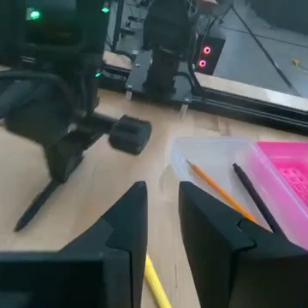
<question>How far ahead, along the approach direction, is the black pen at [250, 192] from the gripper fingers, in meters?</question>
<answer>Around 0.236 meters to go.</answer>
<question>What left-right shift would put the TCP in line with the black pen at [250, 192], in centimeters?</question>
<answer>That's 14.2 centimeters right.</answer>
